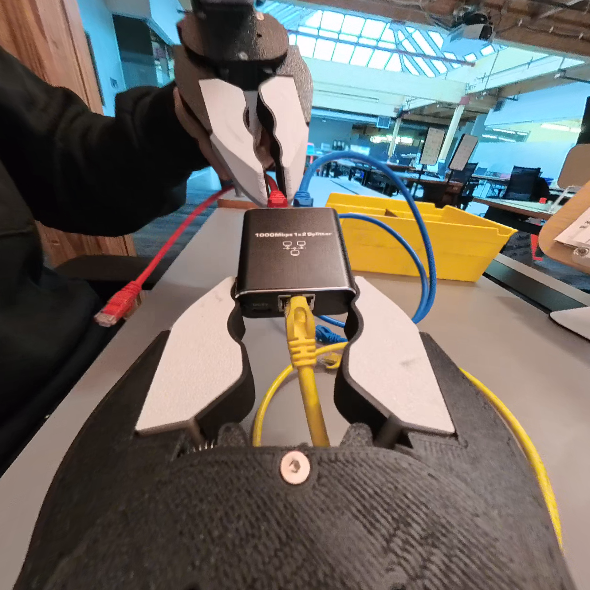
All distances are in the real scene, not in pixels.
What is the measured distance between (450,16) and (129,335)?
6.499 meters

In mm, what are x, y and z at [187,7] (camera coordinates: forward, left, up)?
(4531, 1960, 5262)

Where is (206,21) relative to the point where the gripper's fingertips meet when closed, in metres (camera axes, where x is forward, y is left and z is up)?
(0.022, 0.060, 0.176)

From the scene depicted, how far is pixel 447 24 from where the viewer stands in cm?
408.0

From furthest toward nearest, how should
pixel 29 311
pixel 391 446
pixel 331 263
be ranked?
pixel 29 311, pixel 331 263, pixel 391 446

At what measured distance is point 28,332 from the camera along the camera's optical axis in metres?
0.218

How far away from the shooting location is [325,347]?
0.225 m

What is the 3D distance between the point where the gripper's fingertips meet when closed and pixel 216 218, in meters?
0.570

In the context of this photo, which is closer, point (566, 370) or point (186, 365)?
point (186, 365)

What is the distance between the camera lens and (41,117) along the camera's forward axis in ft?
0.871

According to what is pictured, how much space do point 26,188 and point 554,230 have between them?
0.685 meters

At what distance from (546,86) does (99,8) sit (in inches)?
313.77

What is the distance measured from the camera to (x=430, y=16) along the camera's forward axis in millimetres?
4009

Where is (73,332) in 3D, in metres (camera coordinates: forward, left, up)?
(0.255, 0.228, -0.039)

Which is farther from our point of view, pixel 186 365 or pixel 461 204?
pixel 461 204

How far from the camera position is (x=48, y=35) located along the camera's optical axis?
529 mm

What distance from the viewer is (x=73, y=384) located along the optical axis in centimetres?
23.8

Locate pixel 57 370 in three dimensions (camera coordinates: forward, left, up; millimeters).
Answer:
(230, 221, -70)

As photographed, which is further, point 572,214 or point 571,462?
point 572,214

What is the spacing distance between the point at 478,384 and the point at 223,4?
1.199 feet

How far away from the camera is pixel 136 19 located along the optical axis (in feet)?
12.819

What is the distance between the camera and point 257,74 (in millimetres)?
174

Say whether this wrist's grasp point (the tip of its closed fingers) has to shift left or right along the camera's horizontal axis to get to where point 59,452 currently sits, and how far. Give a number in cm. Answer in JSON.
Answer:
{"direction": "left", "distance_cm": 14.6}

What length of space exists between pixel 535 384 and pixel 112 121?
0.515m

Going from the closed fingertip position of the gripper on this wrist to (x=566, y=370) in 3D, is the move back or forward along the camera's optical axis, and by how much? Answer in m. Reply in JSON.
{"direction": "forward", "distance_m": 0.129}

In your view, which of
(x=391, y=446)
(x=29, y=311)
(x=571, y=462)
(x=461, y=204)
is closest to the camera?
(x=391, y=446)

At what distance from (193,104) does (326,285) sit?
5.72 inches
